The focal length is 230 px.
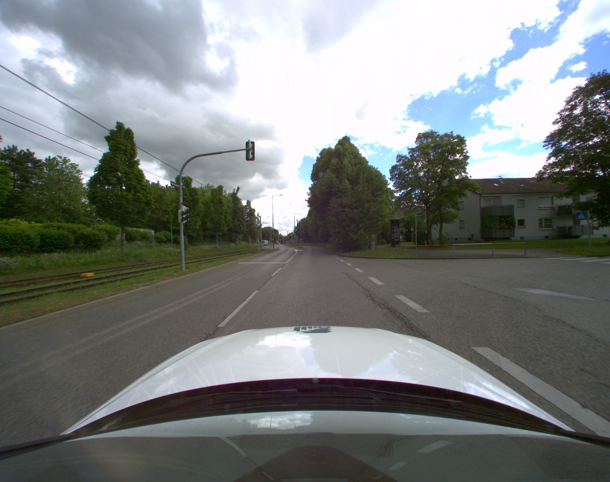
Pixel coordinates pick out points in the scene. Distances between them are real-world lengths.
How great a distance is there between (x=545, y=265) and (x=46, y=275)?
1031 inches

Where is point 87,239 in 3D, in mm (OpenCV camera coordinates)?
(-19992, -18, 20621)

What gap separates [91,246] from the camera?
2088cm

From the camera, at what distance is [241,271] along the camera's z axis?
39.6ft

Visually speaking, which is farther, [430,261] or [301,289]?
[430,261]

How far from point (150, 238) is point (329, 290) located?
30868 mm

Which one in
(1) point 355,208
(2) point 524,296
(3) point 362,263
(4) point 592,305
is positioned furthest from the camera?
(1) point 355,208

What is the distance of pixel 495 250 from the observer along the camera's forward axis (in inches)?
819

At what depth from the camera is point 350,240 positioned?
25.6m

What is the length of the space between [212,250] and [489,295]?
3518cm

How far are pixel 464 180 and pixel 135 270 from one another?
2999 cm

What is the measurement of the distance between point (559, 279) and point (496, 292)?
365cm

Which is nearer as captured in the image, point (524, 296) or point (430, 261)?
point (524, 296)

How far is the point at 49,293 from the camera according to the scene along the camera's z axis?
26.0 ft

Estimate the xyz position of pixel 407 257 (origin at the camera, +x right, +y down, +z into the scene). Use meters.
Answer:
(7.97, 1.40, 18.45)

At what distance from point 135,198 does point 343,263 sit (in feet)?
58.6

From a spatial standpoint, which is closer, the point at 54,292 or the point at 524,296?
the point at 524,296

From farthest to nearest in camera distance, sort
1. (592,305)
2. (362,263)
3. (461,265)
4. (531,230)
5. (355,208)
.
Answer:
(531,230)
(355,208)
(362,263)
(461,265)
(592,305)

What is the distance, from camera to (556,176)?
2353 centimetres

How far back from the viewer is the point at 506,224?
28.8 metres

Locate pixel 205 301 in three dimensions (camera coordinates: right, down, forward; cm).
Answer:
(-275, 161, 605)

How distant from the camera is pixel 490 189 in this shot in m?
29.5

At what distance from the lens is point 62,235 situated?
716 inches
